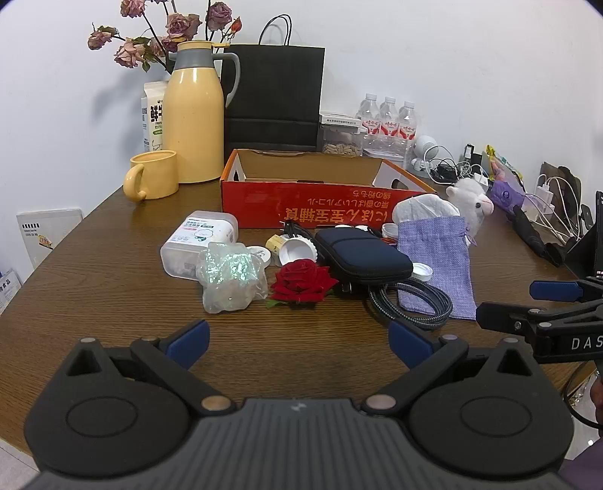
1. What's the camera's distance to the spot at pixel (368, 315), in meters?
0.262 meters
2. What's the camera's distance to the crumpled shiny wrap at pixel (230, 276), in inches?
8.9 inches
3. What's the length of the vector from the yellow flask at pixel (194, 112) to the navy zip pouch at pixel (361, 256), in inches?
17.5 inches
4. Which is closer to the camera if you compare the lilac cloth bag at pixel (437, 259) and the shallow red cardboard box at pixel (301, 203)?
the lilac cloth bag
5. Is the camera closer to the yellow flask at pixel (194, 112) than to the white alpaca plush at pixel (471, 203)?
nope
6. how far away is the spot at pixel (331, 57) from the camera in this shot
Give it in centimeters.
66.3 centimeters
